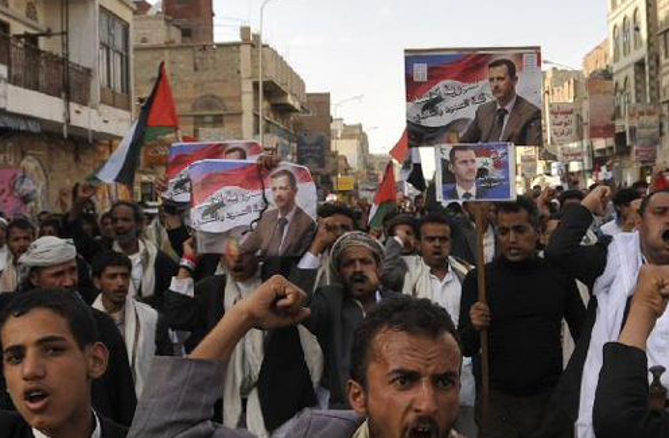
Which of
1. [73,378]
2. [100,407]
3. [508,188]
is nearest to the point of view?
[73,378]

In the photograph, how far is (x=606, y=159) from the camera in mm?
55836

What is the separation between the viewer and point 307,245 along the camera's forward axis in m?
5.51

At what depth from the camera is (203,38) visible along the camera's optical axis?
5582 cm

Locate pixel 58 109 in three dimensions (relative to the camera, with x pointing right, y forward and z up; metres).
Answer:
(-6.39, 22.58, 2.53)

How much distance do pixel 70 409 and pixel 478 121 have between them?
4628 mm

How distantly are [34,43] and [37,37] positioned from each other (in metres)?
0.39

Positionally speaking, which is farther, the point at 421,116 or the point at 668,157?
the point at 668,157

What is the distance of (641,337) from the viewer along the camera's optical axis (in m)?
2.30

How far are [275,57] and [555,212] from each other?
134 ft

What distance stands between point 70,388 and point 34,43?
22.5m

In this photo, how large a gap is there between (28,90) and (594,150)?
42657 millimetres

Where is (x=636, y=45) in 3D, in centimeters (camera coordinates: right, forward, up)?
(1676, 5207, 966)

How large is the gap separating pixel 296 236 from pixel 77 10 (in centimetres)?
2183

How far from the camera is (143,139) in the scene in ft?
32.9

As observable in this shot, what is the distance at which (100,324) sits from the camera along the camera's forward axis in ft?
13.2

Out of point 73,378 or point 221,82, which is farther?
point 221,82

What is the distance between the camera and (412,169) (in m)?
15.3

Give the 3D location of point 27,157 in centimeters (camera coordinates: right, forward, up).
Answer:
(-705, 2239, 142)

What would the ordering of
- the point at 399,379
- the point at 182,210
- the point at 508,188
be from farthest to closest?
the point at 182,210 > the point at 508,188 > the point at 399,379

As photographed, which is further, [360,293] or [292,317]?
[360,293]

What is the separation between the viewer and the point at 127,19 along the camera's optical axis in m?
28.7

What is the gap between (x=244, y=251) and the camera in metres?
5.42
